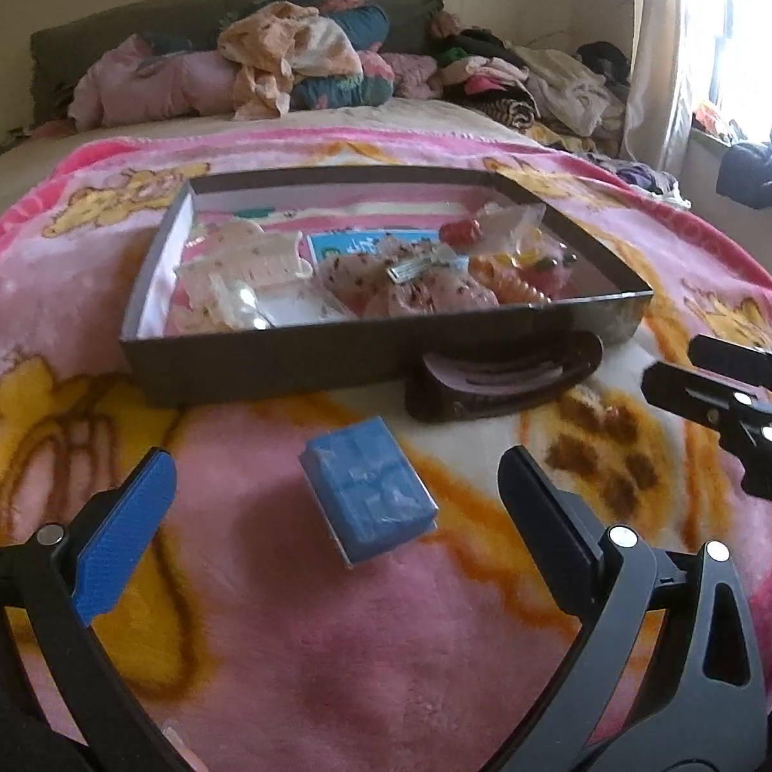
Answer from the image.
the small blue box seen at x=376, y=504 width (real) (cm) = 3.1
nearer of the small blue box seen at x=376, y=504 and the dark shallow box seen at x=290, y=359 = small blue box
